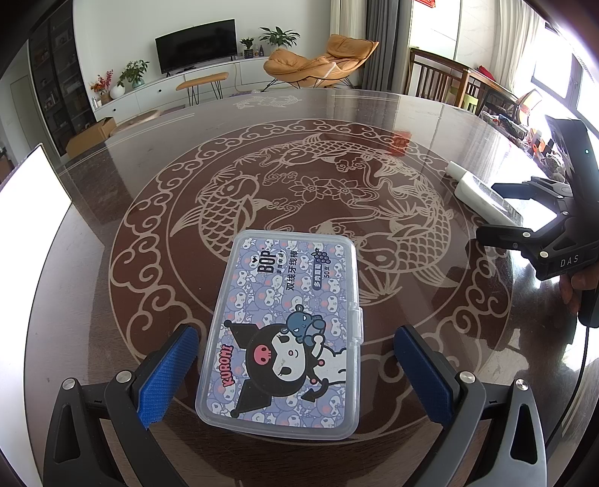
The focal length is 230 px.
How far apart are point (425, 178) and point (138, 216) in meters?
0.270

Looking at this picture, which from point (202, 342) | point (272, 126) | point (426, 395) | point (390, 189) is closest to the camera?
point (426, 395)

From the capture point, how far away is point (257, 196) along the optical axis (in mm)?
175

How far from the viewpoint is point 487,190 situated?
17.3 centimetres

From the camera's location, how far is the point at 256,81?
2.107 meters

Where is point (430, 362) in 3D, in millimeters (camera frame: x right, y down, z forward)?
(51, 45, 71)

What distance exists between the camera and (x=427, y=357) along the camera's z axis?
0.242 ft

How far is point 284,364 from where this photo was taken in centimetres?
7.8

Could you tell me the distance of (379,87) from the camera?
196.8cm

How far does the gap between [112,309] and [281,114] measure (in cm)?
30.8

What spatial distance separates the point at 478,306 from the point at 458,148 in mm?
279

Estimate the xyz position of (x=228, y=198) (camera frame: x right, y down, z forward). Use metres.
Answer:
(-0.055, -0.036, 0.174)

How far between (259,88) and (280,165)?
2.648 metres

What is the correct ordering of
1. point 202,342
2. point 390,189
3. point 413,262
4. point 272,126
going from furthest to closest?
point 272,126 → point 390,189 → point 413,262 → point 202,342

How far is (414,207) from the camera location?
6.78 inches

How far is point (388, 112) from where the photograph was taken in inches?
13.40

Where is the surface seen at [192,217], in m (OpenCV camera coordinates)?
(-0.080, -0.020, 0.161)

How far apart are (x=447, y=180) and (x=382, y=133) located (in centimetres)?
10.8

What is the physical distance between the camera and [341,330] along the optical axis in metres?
0.086

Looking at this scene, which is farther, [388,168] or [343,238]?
[388,168]

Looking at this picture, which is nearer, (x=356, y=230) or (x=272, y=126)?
(x=356, y=230)
